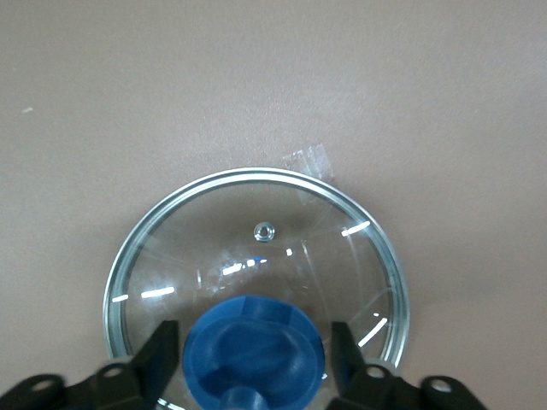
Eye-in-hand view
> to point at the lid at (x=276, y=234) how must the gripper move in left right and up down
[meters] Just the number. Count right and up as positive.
[+0.010, +0.046]
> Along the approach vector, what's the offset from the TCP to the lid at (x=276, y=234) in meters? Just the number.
0.025
